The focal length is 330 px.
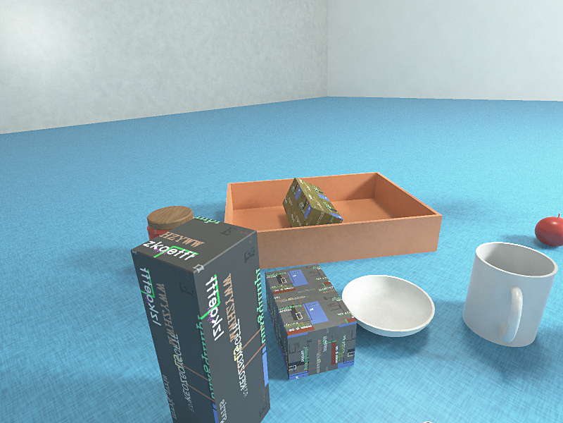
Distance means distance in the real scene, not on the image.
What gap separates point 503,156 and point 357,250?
1.017 metres

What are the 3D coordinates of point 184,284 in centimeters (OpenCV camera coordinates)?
(-6.6, 4.9, 22.2)

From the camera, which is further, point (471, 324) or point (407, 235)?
point (407, 235)

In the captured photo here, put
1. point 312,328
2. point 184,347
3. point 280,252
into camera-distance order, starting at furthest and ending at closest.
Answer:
point 280,252 > point 312,328 > point 184,347

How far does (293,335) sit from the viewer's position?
354mm

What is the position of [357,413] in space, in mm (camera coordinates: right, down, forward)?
(79, 209, 339)

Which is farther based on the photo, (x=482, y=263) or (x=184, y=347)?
(x=482, y=263)

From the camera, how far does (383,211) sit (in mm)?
813

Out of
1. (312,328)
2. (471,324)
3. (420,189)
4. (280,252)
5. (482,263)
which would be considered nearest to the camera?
(312,328)

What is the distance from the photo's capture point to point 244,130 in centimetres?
211.5

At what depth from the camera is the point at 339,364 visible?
0.387 m

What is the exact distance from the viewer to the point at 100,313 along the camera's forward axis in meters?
0.502

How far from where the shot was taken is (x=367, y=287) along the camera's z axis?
1.658 feet

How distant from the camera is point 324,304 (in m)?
0.398

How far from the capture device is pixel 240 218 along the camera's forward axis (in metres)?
0.809

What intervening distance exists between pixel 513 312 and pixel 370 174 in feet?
1.807

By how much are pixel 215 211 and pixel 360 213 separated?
372 millimetres

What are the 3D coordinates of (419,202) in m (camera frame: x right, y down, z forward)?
(0.281, -0.018, 0.665)

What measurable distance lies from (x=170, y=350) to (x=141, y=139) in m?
1.916

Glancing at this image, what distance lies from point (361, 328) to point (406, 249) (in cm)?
23.1

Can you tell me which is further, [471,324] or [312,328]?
[471,324]

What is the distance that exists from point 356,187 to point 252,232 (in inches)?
26.06

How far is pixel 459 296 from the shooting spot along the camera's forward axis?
0.505m
